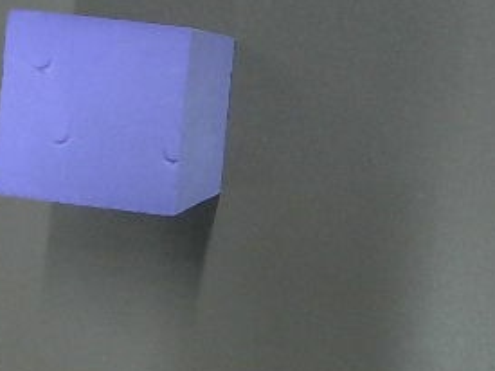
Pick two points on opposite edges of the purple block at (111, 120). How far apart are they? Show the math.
Real size ≈ 6.0 cm
Opposite edges: (103, 206), (122, 20)
Size in pixels = √((122 - 103)² + (206 - 20)²) = 187 px
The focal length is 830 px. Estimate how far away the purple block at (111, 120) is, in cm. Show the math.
Depth = focal length · real size / size in pixels = 830 · 6.0 / 187 = 26.6 cm
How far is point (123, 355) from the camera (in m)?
0.333
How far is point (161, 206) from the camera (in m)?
0.267
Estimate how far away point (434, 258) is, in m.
0.321
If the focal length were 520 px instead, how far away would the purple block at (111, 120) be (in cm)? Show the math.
Depth = focal length · real size / size in pixels = 520 · 6.0 / 187 = 16.7 cm
